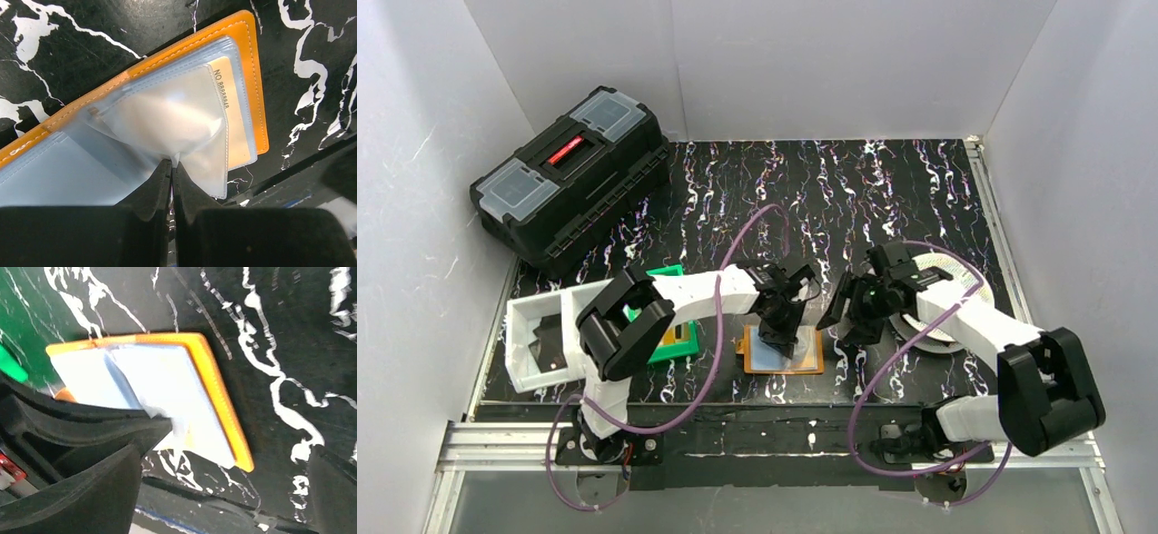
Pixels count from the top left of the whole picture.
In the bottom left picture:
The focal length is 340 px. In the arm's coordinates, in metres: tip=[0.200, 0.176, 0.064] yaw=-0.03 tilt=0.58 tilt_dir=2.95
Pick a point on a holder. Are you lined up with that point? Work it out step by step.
Holder: pixel (208, 382)
Spot straight below the gripper: (276, 383)
Error right in the picture ≈ -0.039 m
Error up in the picture ≈ -0.012 m
Picture right, in the arm's axes = (cos(yaw), sin(yaw)) = (cos(-0.03), sin(-0.03)) = (1.000, -0.030)
Picture up, in the arm's axes = (-sin(yaw), cos(yaw)) = (0.030, 1.000)
Move = error right × picture right + error up × picture up = -0.039 × (1.000, -0.030) + (-0.012) × (0.030, 1.000) = (-0.039, -0.011) m
New position = tip + move = (0.200, 0.176) + (-0.039, -0.011) = (0.161, 0.165) m
Length of the move = √((-0.039)² + (-0.011)²) = 0.041 m
Lined up (within 0.02 m)? 0.041 ≥ 0.02, so no
